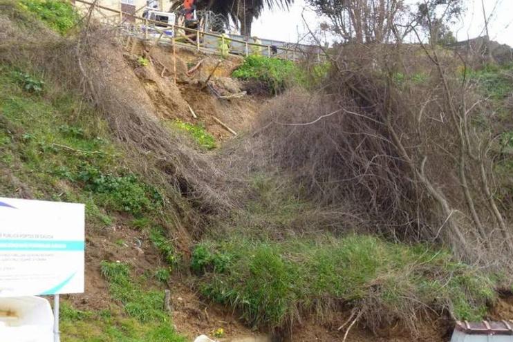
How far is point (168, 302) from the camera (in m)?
9.359
